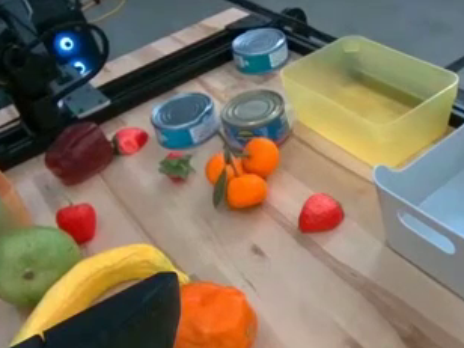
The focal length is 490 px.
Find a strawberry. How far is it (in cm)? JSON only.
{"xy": [320, 217], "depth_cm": 48.3}
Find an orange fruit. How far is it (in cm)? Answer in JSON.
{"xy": [259, 161], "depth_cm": 53.5}
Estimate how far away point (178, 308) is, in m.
0.110
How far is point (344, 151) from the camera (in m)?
0.576
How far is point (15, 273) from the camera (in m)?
0.434
